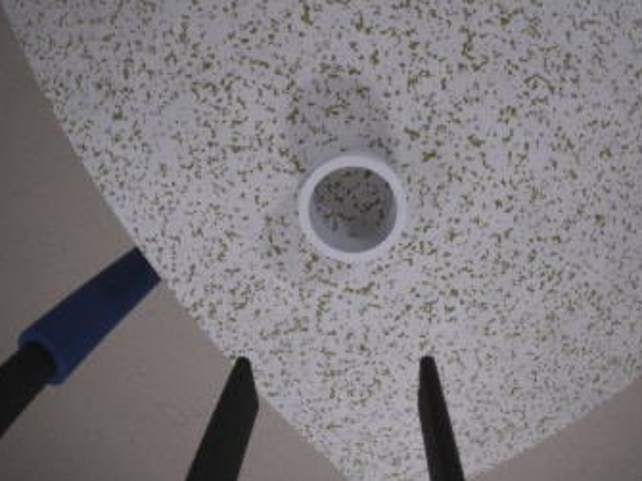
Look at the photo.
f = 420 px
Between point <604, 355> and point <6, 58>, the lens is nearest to point <604, 355>.
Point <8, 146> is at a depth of 140.0 cm.
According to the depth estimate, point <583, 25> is 32.0 cm from the camera.
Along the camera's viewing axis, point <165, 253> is 43.1 cm out.
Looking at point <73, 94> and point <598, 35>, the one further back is point <73, 94>.
